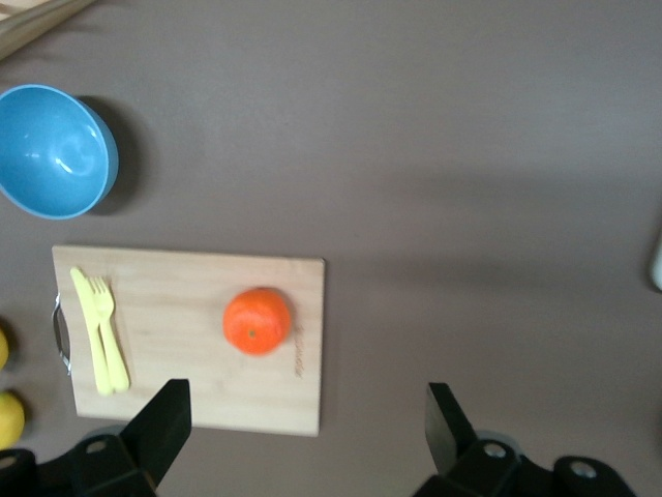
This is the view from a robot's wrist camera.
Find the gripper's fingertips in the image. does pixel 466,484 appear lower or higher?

lower

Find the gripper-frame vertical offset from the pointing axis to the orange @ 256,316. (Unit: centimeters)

down 3.0 cm

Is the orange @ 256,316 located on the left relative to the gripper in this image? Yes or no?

yes

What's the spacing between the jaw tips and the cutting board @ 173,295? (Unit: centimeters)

around 37.6 cm

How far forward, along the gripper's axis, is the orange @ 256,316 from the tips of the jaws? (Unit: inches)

around 10.6 in

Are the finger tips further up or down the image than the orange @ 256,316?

down

